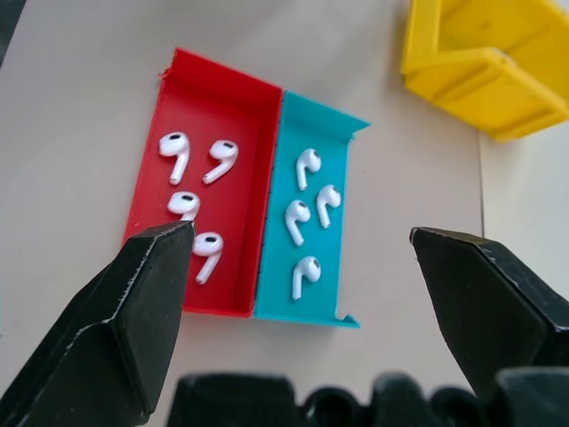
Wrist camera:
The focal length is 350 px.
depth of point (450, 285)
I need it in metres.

The depth is 0.083 m.

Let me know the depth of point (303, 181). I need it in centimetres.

25.3 cm, roughly.

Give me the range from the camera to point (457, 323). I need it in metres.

Roughly 0.080 m from the viewpoint.

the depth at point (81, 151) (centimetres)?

About 20.2 cm from the camera.

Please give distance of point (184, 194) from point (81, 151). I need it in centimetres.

approx 6.3 cm

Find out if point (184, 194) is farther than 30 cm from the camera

no

